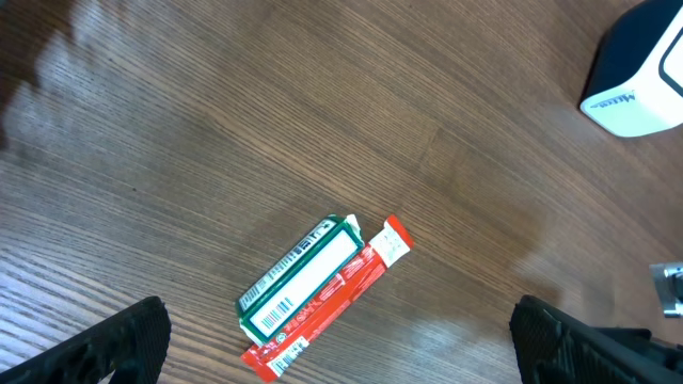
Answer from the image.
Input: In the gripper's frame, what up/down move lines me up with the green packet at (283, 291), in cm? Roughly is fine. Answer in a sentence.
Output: The up/down offset of the green packet at (283, 291) from the tool axis, in the tool frame, is 8 cm down.
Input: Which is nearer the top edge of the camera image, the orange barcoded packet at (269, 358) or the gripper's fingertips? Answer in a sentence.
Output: The gripper's fingertips are closer to the top edge than the orange barcoded packet at (269, 358).
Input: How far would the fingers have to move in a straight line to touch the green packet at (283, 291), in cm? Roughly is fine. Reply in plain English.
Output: Straight-line range from the fingertips to the green packet at (283, 291): 14 cm.
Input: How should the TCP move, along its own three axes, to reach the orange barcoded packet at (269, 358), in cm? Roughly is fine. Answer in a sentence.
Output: The TCP reaches the orange barcoded packet at (269, 358) after a tool-frame translation of 5 cm to the left, 14 cm down and 10 cm forward.
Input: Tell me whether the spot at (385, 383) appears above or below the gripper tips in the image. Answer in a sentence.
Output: In the image, the spot at (385, 383) is below the gripper tips.
